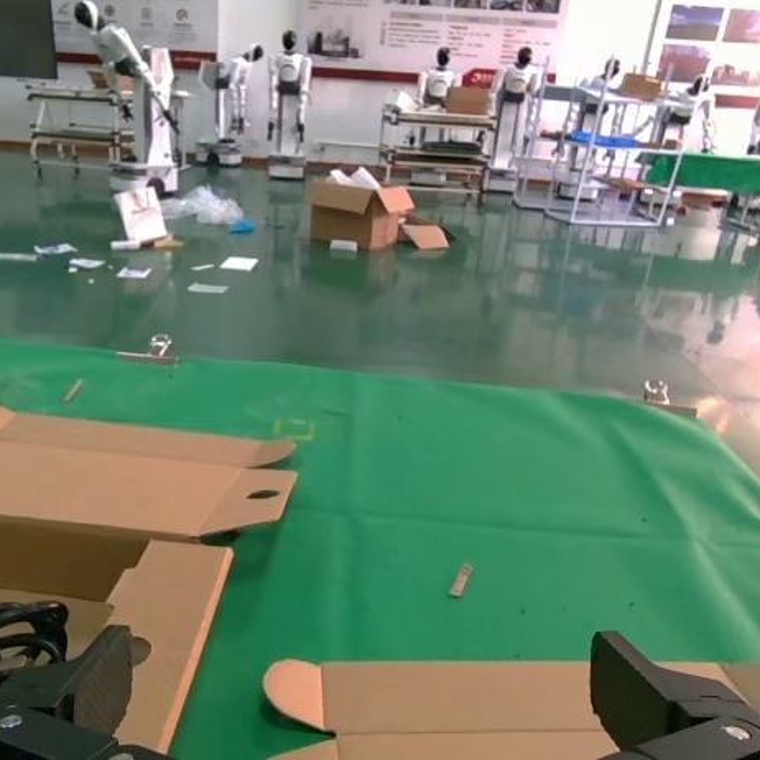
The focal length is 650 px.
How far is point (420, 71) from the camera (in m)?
5.47
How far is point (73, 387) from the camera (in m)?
0.69
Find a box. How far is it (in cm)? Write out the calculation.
Location: (361, 216)
Edges: (311, 211), (399, 220)
Span in pixels = sqrt((399 - 311)**2 + (220 - 211)**2) = 88 px
True span ~ 57.5 cm
Depth = focal length * true span / span in pixels = 650 * 57.5 / 88 = 424.7 cm
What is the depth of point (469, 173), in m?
5.54
